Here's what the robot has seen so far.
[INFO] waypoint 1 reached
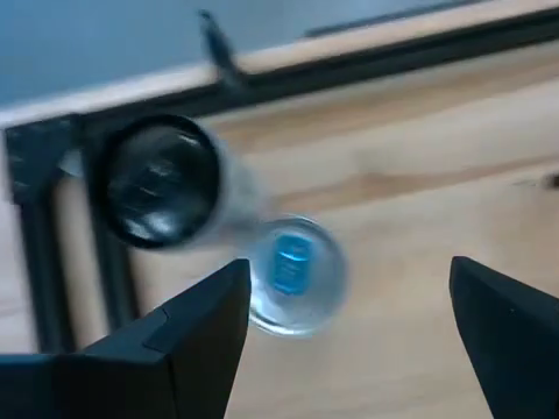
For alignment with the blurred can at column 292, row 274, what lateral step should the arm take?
20mm left to line up with the blurred can at column 292, row 274.
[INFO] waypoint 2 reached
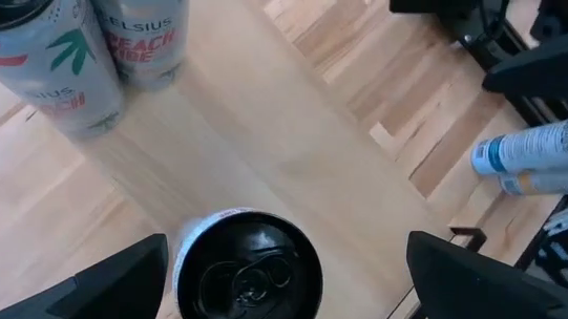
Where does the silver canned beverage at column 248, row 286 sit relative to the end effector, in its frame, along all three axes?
13mm left, 19mm down and 8mm forward to reach the silver canned beverage at column 248, row 286.
